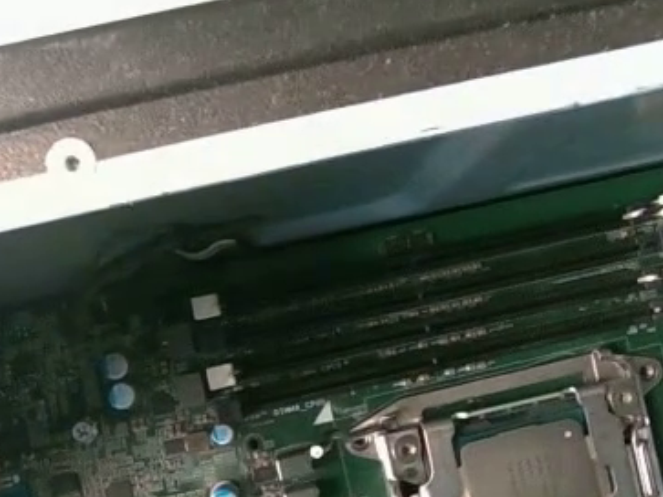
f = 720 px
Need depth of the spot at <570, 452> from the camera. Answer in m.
about 0.215 meters
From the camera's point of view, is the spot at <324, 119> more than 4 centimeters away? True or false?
true
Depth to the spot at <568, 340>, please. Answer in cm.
about 22.6 centimeters
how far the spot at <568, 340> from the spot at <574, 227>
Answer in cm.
about 3.6 centimeters
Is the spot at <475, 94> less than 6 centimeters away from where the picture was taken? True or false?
false
